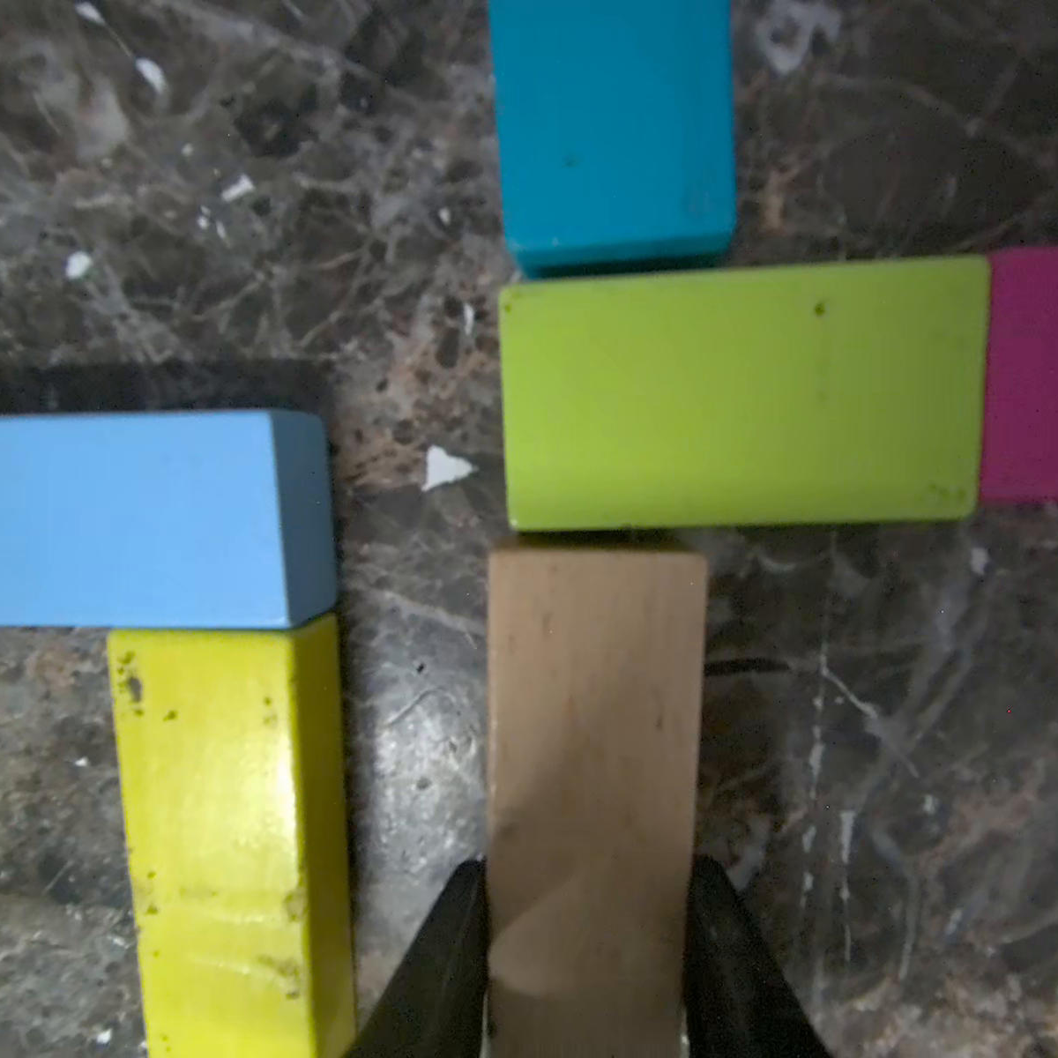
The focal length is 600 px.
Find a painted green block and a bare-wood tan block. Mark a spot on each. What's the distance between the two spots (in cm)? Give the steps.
Painted green block: pixel (741, 394), depth ≈ 7.5 cm
Bare-wood tan block: pixel (595, 715), depth ≈ 8.1 cm
Offset in the image plane ≈ 4.4 cm
Depth offset = 8.1 - 7.5 = 0.6 cm
Distance = sqrt(offset in the image plane^2 + depth offset^2) = sqrt(4.4^2 + 0.6^2) = 4.4 cm
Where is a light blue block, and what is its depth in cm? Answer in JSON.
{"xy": [91, 517], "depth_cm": 8.5}
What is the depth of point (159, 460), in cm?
8.2
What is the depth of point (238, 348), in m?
0.094
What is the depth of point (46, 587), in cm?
8.7
